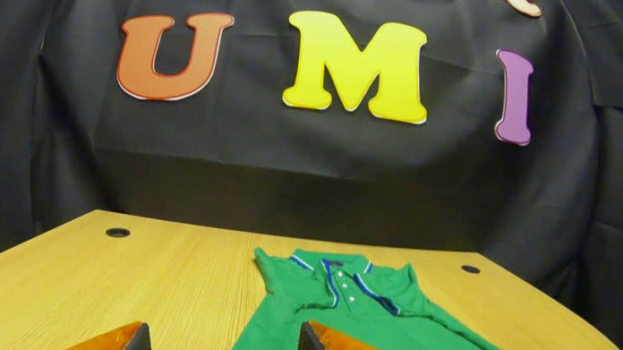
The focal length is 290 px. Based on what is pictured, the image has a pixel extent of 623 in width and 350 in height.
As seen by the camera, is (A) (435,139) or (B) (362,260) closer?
(B) (362,260)

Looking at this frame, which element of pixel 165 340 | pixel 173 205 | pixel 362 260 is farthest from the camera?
pixel 173 205

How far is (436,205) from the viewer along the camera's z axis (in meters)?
0.702

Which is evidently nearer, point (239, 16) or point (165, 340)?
point (165, 340)

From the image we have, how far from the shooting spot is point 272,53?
64.1 centimetres

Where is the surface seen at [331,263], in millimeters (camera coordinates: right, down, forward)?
(44, 184, 513)

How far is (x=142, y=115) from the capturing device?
586mm

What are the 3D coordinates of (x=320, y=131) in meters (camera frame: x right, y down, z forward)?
(0.025, -0.113, 0.651)

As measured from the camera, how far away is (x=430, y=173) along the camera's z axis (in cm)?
67.9

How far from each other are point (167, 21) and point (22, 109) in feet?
1.540

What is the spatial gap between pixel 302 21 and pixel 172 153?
0.497 metres

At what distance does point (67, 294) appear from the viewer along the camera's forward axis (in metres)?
0.233

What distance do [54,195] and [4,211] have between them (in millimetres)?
159

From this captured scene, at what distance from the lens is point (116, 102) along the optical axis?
1.859 feet

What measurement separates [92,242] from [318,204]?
0.503m

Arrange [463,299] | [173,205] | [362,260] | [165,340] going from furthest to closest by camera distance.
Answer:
1. [173,205]
2. [362,260]
3. [463,299]
4. [165,340]

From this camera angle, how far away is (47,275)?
253 mm

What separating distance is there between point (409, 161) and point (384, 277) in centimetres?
31.4

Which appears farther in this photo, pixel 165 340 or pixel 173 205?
pixel 173 205

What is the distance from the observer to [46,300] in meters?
0.202

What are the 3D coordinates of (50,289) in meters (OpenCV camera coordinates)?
(-0.328, 0.165, 0.225)

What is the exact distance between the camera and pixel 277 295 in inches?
13.94

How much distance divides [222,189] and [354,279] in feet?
1.229
